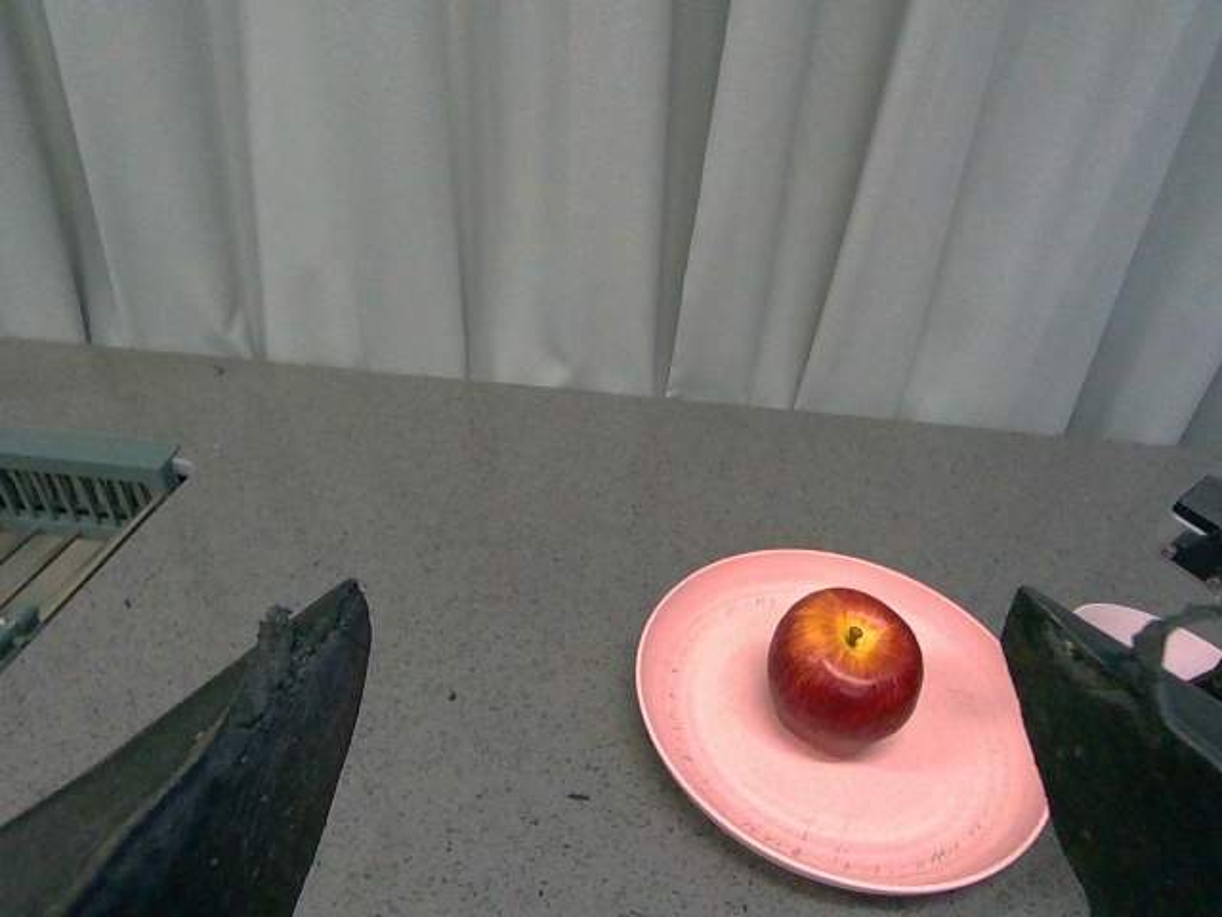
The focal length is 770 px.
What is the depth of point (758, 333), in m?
0.722
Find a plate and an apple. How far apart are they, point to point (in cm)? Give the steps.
Plate: at (940, 807), depth ≈ 39.0 cm
Apple: at (846, 663), depth ≈ 38.3 cm
Gap across the image ≈ 9.2 cm
Depth gap = 39.0 - 38.3 = 0.7 cm
Distance = √(gap across the image² + depth gap²) = √(9.2² + 0.7²) = 9.2 cm
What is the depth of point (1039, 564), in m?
0.576
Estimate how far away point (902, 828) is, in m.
0.380
